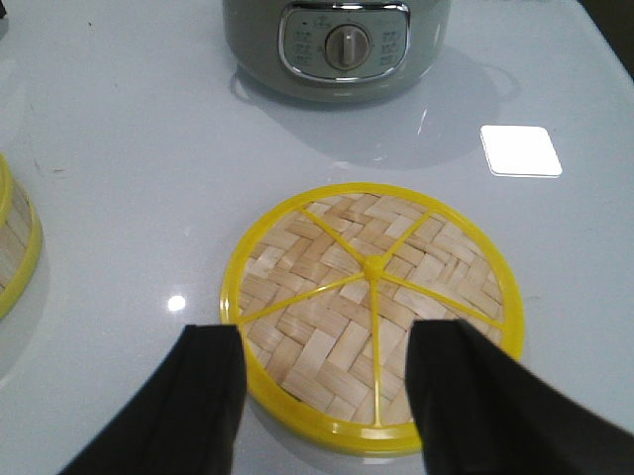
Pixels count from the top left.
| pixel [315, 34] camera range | 43.7 centimetres. |
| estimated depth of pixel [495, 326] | 33.7 centimetres. |
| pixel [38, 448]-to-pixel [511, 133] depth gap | 20.6 centimetres. |
